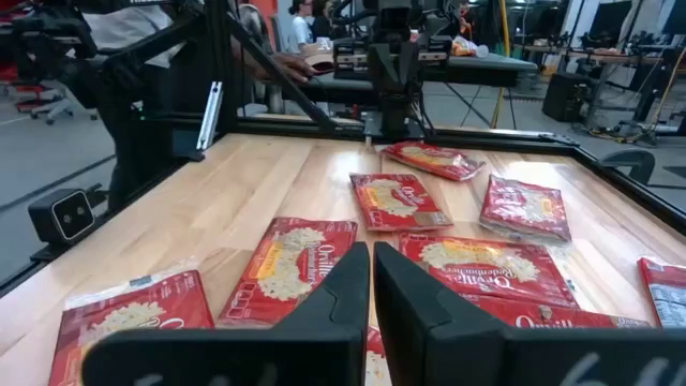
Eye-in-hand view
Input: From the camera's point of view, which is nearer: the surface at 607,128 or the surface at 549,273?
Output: the surface at 549,273
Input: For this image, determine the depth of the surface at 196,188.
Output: 49.7 cm
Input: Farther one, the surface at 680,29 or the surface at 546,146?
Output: the surface at 680,29
